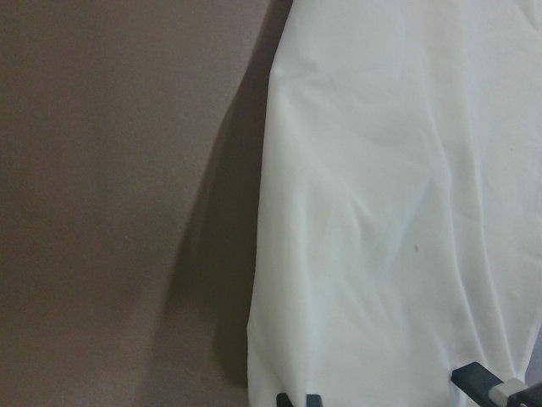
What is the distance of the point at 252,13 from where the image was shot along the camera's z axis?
19.2 centimetres

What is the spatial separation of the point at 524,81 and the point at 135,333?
1.208 ft

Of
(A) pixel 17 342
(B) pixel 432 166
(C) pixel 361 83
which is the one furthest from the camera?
(B) pixel 432 166

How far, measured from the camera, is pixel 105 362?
0.150m

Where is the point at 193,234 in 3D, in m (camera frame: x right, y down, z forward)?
(-0.034, 0.012, 0.172)

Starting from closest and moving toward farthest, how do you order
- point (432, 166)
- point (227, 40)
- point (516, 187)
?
point (227, 40) < point (432, 166) < point (516, 187)

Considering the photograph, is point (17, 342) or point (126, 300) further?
point (126, 300)

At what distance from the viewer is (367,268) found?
0.211 metres

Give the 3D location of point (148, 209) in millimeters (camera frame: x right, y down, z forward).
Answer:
(-50, 2, 161)

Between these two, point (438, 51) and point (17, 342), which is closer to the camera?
point (17, 342)

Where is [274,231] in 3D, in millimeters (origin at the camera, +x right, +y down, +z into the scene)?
(1, 11, 172)

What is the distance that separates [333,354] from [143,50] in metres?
0.166

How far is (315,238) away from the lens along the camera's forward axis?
188 mm

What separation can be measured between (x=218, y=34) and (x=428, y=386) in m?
0.229

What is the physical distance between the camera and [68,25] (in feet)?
0.483

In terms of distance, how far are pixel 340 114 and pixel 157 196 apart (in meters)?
0.103

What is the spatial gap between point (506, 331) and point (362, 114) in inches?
8.82

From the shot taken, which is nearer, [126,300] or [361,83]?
[126,300]

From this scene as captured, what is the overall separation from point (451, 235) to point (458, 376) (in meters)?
0.089

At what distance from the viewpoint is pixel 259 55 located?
0.193 meters

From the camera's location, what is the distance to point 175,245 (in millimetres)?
167

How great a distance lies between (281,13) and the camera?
20.2cm

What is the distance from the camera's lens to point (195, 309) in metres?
0.171
